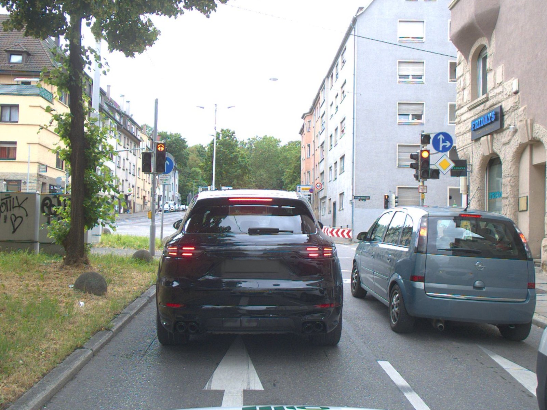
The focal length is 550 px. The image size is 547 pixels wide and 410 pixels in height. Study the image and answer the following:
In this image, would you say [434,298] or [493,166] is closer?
[434,298]

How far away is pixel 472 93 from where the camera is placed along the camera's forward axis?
17.5 meters

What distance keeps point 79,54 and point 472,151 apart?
40.6 ft

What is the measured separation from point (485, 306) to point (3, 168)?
46.7 meters

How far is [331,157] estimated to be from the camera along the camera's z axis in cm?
4675

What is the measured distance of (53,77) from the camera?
976 centimetres

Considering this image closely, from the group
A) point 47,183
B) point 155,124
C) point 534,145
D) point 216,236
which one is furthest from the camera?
point 47,183

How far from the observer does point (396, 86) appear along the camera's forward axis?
3727 cm

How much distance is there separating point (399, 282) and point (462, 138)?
39.5 feet

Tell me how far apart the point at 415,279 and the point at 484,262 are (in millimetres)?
807

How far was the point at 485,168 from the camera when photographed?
1683 centimetres

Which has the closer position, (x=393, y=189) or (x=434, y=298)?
(x=434, y=298)

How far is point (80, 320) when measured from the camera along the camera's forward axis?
603cm

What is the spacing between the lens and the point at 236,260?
203 inches

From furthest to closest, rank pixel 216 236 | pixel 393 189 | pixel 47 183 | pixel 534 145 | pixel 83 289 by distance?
pixel 47 183, pixel 393 189, pixel 534 145, pixel 83 289, pixel 216 236

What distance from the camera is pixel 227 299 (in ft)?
17.0

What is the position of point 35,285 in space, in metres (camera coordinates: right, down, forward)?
(-3.39, 1.09, 7.77)

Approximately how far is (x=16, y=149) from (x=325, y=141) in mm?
26904

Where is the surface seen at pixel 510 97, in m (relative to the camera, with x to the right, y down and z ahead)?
(6.32, -2.72, 14.89)

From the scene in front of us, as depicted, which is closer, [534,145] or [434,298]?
[434,298]

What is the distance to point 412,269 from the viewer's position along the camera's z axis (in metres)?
6.72

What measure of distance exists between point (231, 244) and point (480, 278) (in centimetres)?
323

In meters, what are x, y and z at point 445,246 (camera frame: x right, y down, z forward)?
(2.04, 0.47, 6.61)
